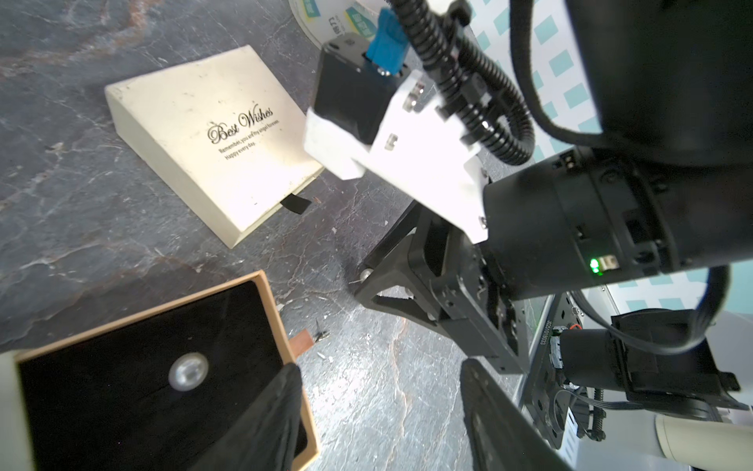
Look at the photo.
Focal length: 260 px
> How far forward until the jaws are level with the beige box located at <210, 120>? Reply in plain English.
In the pointing direction, the distance still to close between the jaws and the beige box located at <210, 120> is 8.0cm.
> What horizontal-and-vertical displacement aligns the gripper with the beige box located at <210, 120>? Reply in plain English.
Relative to where the gripper currently aims, the beige box located at <210, 120> lies 8.6cm left and 7.4cm up.
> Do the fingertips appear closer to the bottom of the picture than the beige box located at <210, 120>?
Yes.
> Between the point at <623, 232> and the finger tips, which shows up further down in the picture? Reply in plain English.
In the picture, the finger tips appear further down.
